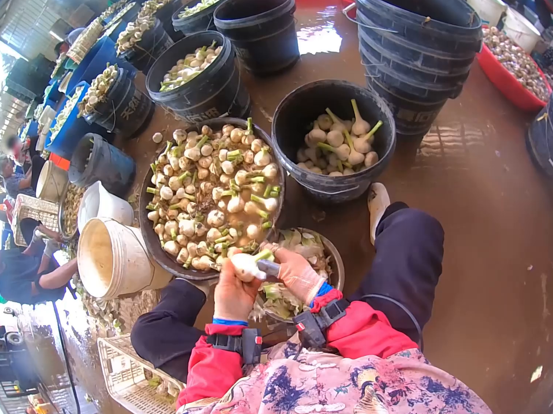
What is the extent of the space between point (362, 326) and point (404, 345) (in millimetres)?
83

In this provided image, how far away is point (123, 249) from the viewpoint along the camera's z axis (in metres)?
0.645

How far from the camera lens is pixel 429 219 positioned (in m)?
0.324

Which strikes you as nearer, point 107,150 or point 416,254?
point 416,254

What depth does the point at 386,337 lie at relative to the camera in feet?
0.943

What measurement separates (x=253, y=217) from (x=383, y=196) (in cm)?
48.5

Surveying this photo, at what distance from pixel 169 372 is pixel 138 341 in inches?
4.46

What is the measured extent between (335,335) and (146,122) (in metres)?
1.556

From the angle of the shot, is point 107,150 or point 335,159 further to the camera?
point 107,150

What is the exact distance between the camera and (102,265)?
797mm

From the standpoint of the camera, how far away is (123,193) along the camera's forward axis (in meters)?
1.095

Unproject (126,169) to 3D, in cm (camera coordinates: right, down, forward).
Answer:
(-88.1, -22.7, 111.3)

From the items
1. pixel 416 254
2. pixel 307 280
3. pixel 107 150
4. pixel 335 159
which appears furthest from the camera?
pixel 107 150

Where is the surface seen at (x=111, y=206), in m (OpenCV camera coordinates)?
(-0.870, -0.008, 0.973)

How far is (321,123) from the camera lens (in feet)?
2.248

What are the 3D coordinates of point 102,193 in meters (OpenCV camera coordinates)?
(-0.877, -0.075, 0.901)

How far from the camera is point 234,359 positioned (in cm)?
33.4

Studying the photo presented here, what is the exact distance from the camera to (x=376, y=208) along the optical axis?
0.748 metres

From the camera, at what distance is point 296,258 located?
433mm

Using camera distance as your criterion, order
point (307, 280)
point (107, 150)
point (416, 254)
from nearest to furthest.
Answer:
point (416, 254) < point (307, 280) < point (107, 150)

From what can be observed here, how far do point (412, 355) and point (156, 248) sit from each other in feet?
2.930

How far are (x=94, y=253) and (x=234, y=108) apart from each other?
35.79 inches
